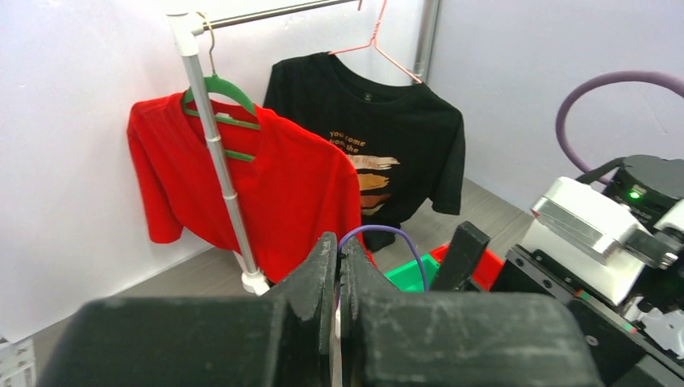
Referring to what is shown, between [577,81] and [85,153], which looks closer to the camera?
[85,153]

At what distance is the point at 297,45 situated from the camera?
0.76m

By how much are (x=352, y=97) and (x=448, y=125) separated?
194 mm

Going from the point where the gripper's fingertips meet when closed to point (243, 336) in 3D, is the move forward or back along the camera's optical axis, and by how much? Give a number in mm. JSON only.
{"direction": "back", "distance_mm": 117}

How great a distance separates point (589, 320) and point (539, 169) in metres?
0.81

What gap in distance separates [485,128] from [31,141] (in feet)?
3.26

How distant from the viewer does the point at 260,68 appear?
729 mm

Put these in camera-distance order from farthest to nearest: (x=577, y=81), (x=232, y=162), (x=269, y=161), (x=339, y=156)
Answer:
(x=577, y=81) > (x=232, y=162) > (x=269, y=161) > (x=339, y=156)

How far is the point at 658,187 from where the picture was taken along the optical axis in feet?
0.67

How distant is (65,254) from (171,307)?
0.81 m

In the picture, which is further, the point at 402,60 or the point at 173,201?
the point at 402,60

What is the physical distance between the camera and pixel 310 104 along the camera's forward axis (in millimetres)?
735

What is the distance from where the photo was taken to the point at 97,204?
25.47 inches

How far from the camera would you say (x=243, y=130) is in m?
0.53

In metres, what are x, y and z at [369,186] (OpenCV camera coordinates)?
(0.063, -0.021, 0.801)

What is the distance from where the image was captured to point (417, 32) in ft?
3.22

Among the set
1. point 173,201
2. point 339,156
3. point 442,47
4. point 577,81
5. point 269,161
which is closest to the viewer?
point 339,156

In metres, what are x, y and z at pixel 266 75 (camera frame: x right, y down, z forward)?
(-0.161, -0.259, 0.748)

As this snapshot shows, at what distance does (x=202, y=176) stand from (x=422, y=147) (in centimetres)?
42.6

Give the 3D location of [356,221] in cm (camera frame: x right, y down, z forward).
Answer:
(2.4, 4.1, 56.0)

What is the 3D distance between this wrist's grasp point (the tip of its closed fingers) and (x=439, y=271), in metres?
0.13

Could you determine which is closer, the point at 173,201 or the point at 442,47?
the point at 173,201

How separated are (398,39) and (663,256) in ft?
2.98

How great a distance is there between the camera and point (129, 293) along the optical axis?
752 mm

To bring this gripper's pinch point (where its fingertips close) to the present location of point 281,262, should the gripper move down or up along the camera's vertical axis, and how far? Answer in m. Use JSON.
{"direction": "down", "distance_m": 0.113}

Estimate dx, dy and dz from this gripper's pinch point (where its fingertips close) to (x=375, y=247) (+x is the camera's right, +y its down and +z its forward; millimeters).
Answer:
(83, 105, 687)

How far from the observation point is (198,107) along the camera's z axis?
0.49m
